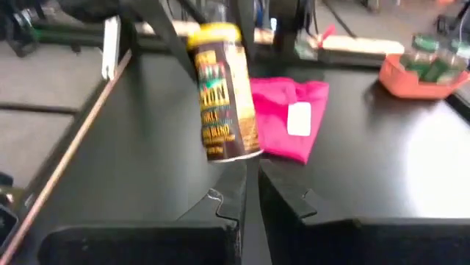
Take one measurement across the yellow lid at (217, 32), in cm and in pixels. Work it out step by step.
True size ≈ 4.2 cm
Edges: (188, 38), (238, 29)
Size in the image = sqrt((238 - 188)^2 + (38 - 29)^2) = 51 px
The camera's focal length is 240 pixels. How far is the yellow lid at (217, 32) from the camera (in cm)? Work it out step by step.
Depth = focal length * true size / size in the image = 240 * 4.2 / 51 = 19.8 cm
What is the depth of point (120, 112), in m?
0.398
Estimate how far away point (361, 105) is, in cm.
48.4
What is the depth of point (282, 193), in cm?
7.3
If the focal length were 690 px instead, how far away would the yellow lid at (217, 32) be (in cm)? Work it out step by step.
Depth = focal length * true size / size in the image = 690 * 4.2 / 51 = 56.8 cm
